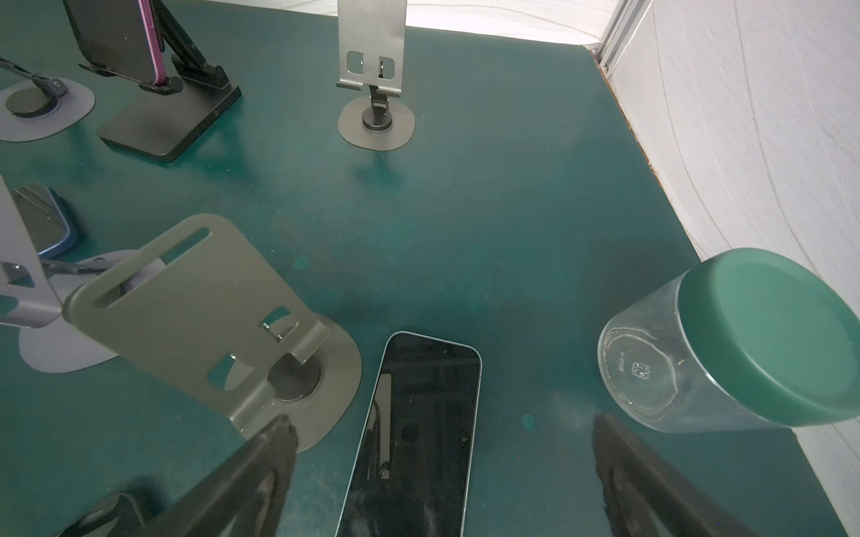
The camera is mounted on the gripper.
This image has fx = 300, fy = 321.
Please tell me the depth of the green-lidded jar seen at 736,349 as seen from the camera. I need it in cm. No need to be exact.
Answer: 14cm
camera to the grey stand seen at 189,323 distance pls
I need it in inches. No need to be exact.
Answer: 5in
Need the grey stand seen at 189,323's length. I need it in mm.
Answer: 143mm
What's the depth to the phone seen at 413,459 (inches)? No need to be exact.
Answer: 8in
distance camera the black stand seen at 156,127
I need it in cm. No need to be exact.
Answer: 29cm
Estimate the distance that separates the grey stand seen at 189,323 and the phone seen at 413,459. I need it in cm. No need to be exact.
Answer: 14cm
